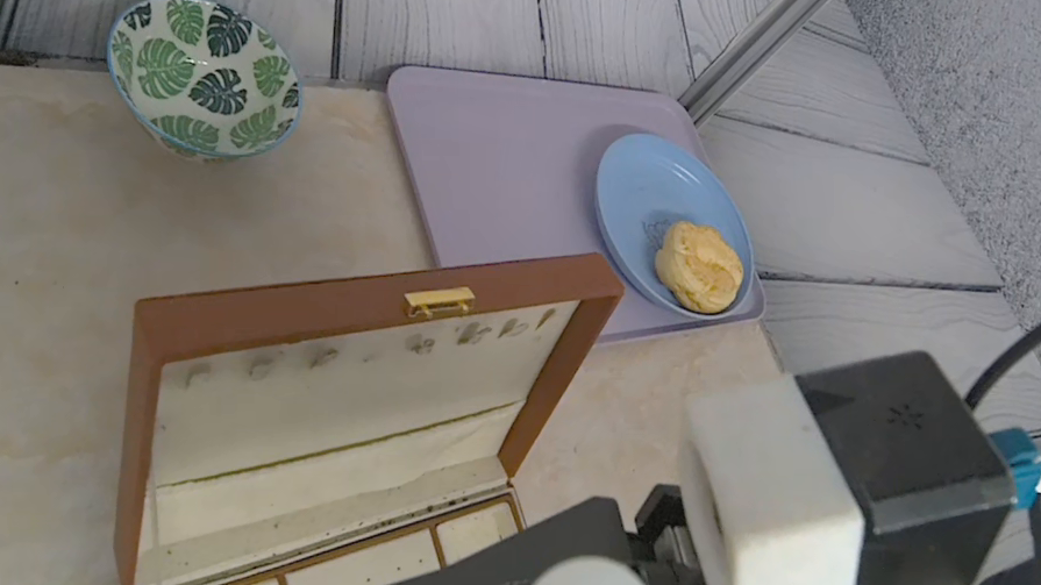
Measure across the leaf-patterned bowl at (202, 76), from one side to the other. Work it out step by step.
Physical size ≈ 10.6 cm
Edges: (163, 141), (242, 14)
Size in pixels = √((242 − 163)² + (141 − 14)²) = 150 px
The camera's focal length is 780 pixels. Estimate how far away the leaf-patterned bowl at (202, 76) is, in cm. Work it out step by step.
Depth = focal length × physical size / size in pixels = 780 × 10.6 / 150 = 55.1 cm
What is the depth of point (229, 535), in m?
0.41
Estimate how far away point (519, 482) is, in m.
0.59
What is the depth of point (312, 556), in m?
0.43
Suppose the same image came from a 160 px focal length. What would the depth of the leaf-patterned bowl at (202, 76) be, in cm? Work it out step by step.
Depth = focal length × physical size / size in pixels = 160 × 10.6 / 150 = 11.3 cm
